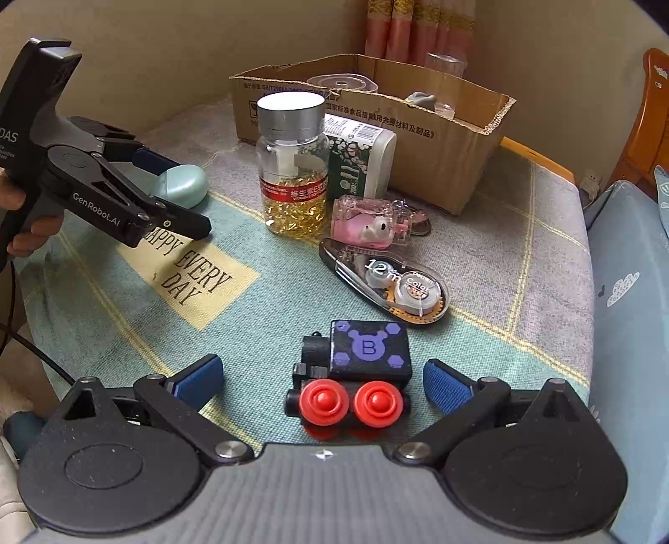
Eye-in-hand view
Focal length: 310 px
**Question:** The point at x=261, y=341 vs the point at x=305, y=230: is the first one nearer the camera?
**Answer:** yes

**Question:** Using depth, how far is the point at x=92, y=112 from the point at x=261, y=341, in millimetres? Use a full sentence.
**Answer:** From the point at x=92, y=112 to the point at x=261, y=341 it is 393 millimeters.

**Question:** How much farther off is the point at x=92, y=112 than the point at x=251, y=300, in millimetres? Use a full sentence.
**Answer:** Depth-wise, the point at x=92, y=112 exceeds the point at x=251, y=300 by 94 millimeters.

**Question:** delta depth the point at x=137, y=238 vs the point at x=356, y=365, in millimetres? Use a full sentence.
**Answer:** Measured from the camera, the point at x=137, y=238 sits behind the point at x=356, y=365 by 23 millimeters.

**Question:** Work out how far the point at x=495, y=234 is from the camera's viewpoint. Give it in millimetres. Use a full sentence.
**Answer:** The point at x=495, y=234 appears at a camera distance of 222 millimeters.

**Question:** Between the point at x=356, y=365 and the point at x=305, y=230, what's the distance, in millimetres? Use a full sentence.
**Answer:** Going straight from the point at x=356, y=365 to the point at x=305, y=230 covers 115 millimeters.

**Question:** distance between the point at x=495, y=234 and the point at x=251, y=300, in millimetres? Use a full sentence.
**Answer:** The direct distance between the point at x=495, y=234 and the point at x=251, y=300 works out to 192 millimeters.

